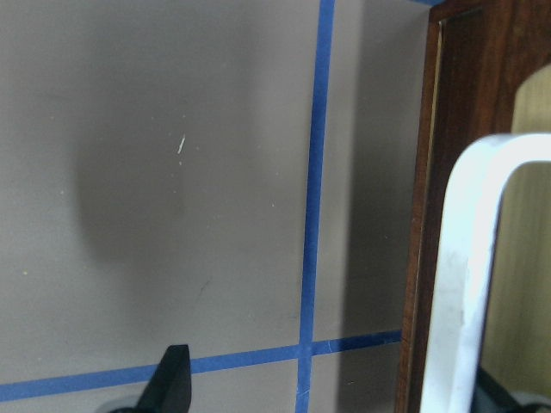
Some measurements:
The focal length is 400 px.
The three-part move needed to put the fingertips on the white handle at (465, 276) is 5 cm to the right, 4 cm up and 2 cm back.
